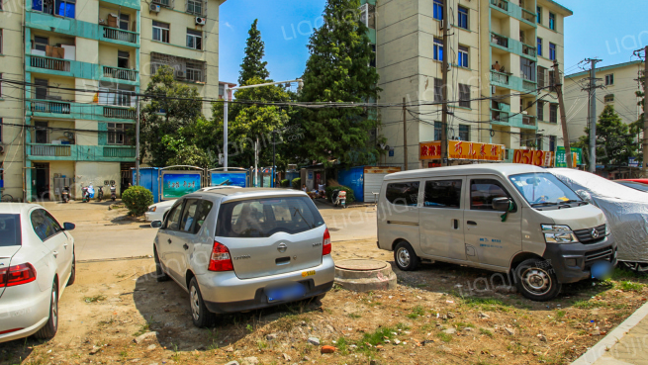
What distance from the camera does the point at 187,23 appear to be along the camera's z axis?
100ft

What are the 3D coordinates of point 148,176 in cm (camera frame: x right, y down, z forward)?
(-933, -32, 2024)

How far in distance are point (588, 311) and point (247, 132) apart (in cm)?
2005

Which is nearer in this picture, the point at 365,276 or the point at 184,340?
the point at 184,340

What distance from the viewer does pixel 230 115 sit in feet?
79.8

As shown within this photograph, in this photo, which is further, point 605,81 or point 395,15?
point 605,81

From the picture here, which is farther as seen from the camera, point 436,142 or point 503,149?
point 503,149

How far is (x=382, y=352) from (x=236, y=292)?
65.0 inches

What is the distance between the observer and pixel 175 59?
98.6ft

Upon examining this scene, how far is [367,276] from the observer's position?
5981 millimetres

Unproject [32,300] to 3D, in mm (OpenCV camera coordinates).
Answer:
(-2880, 1161, 3748)

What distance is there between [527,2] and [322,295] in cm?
3756

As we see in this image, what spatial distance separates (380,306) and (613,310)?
2891 millimetres

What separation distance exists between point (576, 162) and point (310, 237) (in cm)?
3432

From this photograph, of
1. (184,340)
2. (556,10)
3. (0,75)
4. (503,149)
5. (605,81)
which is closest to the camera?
(184,340)

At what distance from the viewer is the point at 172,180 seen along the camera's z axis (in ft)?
62.3

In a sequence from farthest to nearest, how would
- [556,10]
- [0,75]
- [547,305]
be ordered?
[556,10] > [0,75] > [547,305]

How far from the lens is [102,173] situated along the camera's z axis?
26368mm

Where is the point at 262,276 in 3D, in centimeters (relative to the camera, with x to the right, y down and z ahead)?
(-70, 107, 436)

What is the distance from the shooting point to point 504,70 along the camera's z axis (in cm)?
3081

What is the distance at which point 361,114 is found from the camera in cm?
2538

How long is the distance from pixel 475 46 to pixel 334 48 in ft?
40.7

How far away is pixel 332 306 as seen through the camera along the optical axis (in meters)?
5.18
